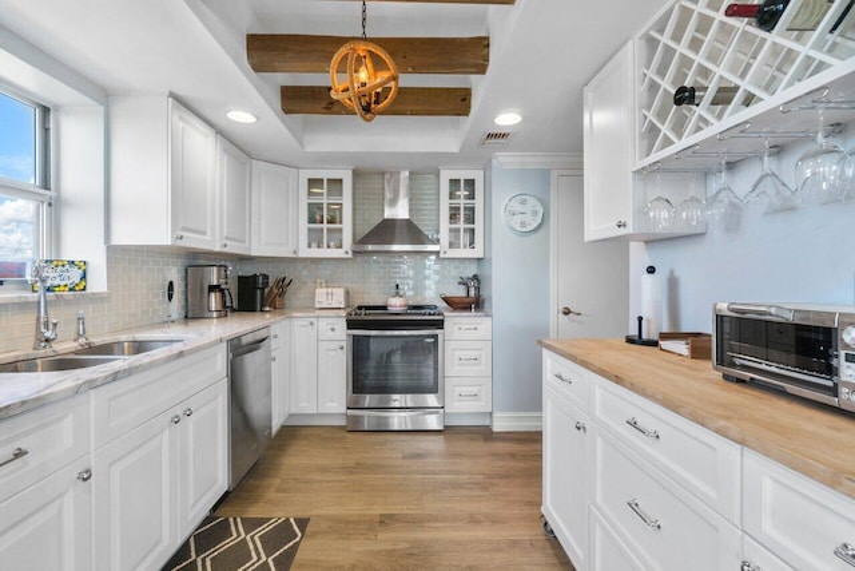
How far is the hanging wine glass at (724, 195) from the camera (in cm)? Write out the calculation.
Edge pixels: (726, 161), (715, 226)
Actual size ≈ 22.3 cm
Apparent size = √((726 - 715)² + (226 - 161)²) = 66 px
Focal length ≈ 410 px
Distance from the camera = focal length · actual size / apparent size = 410 · 22.3 / 66 = 138.5 cm
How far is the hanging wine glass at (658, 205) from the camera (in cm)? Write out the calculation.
Edge pixels: (660, 173), (652, 230)
Actual size ≈ 22.4 cm
Apparent size = √((660 - 652)² + (230 - 173)²) = 58 px
Distance from the camera = focal length · actual size / apparent size = 410 · 22.4 / 58 = 158.3 cm
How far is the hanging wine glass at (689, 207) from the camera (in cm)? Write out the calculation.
Edge pixels: (692, 174), (694, 232)
Actual size ≈ 21.4 cm
Apparent size = √((694 - 692)² + (232 - 174)²) = 58 px
Distance from the camera = focal length · actual size / apparent size = 410 · 21.4 / 58 = 151.3 cm
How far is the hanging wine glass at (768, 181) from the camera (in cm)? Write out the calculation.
Edge pixels: (767, 141), (767, 213)
Actual size ≈ 21.9 cm
Apparent size = 213 - 141 = 72 px
Distance from the camera = focal length · actual size / apparent size = 410 · 21.9 / 72 = 124.7 cm
